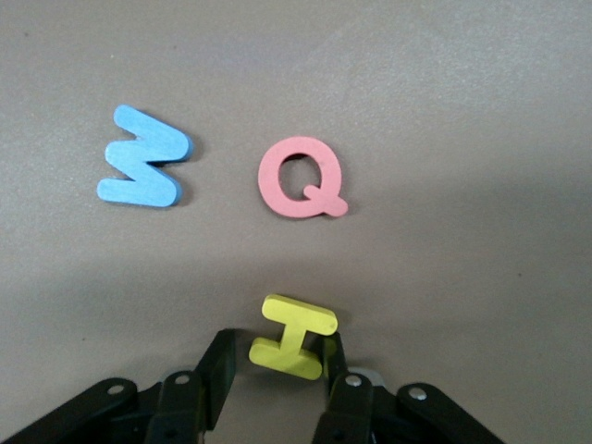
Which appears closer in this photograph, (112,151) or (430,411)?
(430,411)

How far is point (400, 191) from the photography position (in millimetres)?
147

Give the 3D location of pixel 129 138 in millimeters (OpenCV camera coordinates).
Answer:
(-69, -36, 146)

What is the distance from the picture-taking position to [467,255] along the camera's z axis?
0.490 ft

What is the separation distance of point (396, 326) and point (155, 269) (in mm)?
105

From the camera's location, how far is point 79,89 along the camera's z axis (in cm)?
14.4

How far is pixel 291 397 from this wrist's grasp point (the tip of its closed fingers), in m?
0.017

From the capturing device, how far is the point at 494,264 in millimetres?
150

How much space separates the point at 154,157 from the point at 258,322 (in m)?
0.080

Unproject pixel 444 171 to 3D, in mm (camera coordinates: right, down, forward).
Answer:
(59, -22, 146)

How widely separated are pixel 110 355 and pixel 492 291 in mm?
167

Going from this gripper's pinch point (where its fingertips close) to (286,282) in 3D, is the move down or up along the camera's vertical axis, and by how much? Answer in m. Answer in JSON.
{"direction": "up", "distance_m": 0.038}

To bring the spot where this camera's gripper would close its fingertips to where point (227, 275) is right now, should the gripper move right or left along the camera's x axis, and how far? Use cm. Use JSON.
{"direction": "left", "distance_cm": 2.0}

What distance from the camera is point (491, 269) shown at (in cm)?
15.0

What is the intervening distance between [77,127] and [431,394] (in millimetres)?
164

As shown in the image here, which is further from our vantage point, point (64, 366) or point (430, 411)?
point (64, 366)

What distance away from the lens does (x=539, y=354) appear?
0.504 ft

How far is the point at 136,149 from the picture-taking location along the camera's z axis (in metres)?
0.139

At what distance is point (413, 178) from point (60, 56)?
0.151m

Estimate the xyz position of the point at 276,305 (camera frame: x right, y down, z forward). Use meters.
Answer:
(-0.009, 0.032, 0.143)

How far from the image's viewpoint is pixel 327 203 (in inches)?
5.51

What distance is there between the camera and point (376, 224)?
14.9 cm

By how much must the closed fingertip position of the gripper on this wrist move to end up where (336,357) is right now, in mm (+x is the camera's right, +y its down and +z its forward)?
(24, -13, -30)

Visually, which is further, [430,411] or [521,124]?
[521,124]

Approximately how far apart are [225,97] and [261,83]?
0.61 inches
